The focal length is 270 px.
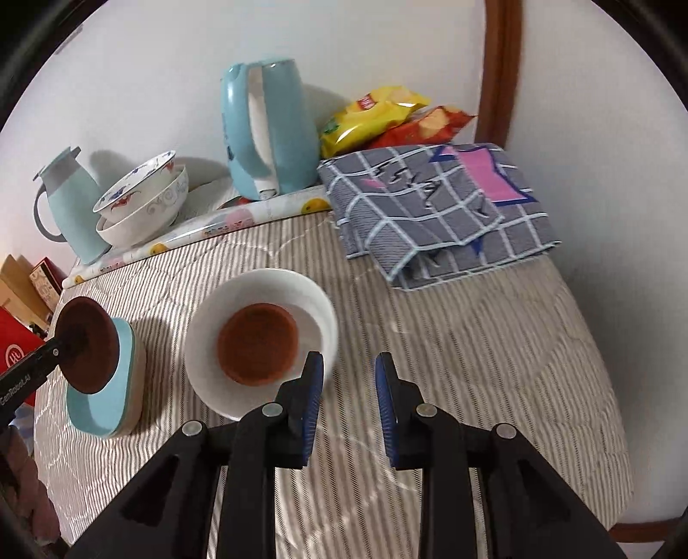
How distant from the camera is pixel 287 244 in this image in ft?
1.034

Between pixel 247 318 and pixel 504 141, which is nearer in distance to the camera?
pixel 247 318

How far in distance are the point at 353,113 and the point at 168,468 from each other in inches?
17.79

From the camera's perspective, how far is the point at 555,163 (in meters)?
0.313

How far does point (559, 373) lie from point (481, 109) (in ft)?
1.688

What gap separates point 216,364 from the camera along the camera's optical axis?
0.189 m

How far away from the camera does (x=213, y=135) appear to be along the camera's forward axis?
0.382 m

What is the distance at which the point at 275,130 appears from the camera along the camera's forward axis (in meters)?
0.281

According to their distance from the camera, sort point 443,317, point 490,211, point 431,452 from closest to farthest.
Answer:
point 431,452
point 443,317
point 490,211

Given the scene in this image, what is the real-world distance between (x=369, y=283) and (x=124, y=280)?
1.269 feet

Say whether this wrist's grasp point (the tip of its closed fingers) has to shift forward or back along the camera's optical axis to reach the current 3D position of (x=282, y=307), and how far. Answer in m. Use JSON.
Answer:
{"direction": "forward", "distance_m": 0.087}

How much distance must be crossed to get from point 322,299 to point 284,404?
11.8 cm

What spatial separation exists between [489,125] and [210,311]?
595 millimetres

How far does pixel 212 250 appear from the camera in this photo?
32.1cm

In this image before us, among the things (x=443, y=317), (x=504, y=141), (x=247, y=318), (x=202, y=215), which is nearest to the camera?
(x=247, y=318)

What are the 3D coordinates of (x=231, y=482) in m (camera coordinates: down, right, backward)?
(0.046, -0.029, -0.048)

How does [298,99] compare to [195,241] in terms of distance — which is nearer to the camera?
[298,99]

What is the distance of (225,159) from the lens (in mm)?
427

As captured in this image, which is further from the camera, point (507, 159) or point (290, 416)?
point (507, 159)

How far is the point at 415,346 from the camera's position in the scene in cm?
23.2

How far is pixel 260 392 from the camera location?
0.600 feet

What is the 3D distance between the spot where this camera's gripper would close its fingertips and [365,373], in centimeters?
9.8

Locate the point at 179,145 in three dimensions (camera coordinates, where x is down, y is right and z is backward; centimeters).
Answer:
(-28.4, -32.6, -37.1)

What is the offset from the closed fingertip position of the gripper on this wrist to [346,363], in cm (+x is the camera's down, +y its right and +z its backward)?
(2.5, -0.4, -9.8)

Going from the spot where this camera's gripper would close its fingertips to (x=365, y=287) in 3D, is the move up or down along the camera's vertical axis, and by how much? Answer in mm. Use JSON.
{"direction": "up", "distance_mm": 42}

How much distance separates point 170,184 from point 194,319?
26.1 cm

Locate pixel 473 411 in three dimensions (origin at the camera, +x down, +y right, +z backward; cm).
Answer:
(10.1, 10.5, -19.2)
